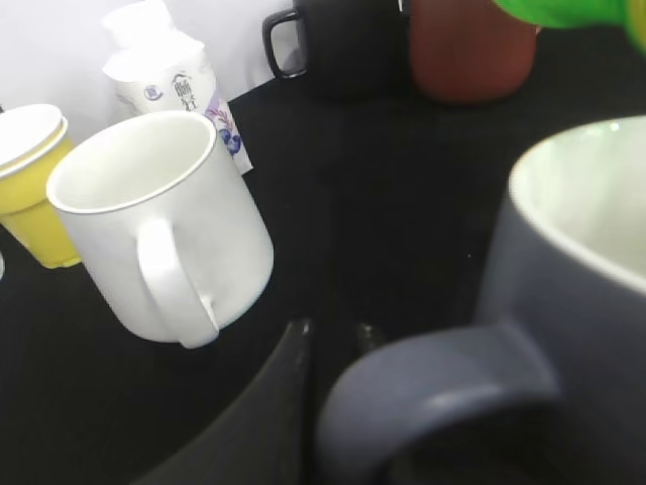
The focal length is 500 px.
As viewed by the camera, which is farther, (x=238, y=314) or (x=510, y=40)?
(x=510, y=40)

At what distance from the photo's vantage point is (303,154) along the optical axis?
356 mm

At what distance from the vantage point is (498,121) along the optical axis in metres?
0.334

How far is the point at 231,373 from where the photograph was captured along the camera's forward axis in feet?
0.746

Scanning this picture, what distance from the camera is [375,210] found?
292mm

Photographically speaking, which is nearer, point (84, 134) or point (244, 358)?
point (244, 358)

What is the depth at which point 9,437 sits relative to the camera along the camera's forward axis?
22.8 centimetres

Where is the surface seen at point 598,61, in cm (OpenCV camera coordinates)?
(20.1, -12.1, 36.7)

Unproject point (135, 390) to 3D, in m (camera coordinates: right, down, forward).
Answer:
(-0.087, 0.076, 0.232)

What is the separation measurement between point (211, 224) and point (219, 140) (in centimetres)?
4.0

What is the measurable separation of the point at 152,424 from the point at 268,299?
0.077 metres

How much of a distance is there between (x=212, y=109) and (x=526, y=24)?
0.214 meters

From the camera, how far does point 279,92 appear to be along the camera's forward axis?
1.448 ft

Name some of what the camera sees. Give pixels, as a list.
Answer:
- gray cup [565,334]

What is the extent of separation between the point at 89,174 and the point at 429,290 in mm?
175

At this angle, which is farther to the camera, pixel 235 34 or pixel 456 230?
pixel 235 34

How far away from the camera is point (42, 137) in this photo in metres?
0.276

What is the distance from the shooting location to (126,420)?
22.1 centimetres
